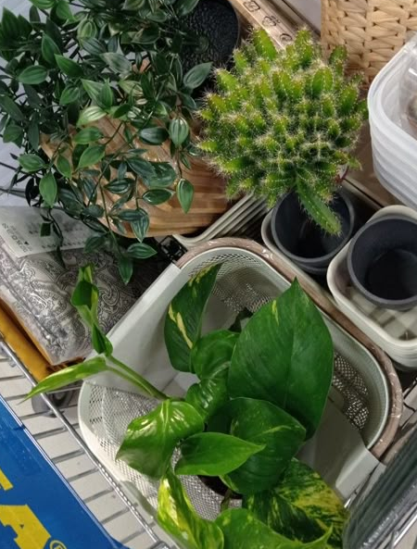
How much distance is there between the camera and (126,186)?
0.75 metres

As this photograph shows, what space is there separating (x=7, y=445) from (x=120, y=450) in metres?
0.17

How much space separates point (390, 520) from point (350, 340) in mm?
227

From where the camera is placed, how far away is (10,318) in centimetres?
97

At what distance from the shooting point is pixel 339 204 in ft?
2.60

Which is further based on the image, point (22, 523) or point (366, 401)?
point (366, 401)

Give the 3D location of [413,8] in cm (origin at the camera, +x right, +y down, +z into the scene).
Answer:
(24, -31, 70)

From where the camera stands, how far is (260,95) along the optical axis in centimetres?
67

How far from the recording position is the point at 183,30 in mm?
788

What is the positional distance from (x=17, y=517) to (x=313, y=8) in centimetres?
79

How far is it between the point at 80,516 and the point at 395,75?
580mm

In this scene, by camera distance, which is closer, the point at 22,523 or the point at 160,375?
the point at 22,523

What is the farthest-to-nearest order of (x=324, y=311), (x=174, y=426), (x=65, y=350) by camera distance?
(x=65, y=350), (x=324, y=311), (x=174, y=426)

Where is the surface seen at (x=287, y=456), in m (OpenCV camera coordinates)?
(0.08, 0.19, 0.67)

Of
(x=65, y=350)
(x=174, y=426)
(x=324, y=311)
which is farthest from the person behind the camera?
(x=65, y=350)

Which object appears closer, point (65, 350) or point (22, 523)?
point (22, 523)

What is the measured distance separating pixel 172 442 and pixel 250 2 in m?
0.58

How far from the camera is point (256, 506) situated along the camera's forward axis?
69 centimetres

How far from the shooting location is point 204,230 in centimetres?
90

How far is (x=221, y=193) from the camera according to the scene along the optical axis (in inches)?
35.0

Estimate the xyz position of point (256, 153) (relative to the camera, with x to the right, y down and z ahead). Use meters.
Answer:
(0.05, -0.13, 0.69)

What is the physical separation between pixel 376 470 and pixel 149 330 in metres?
0.33

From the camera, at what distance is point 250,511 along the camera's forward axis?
2.09 ft
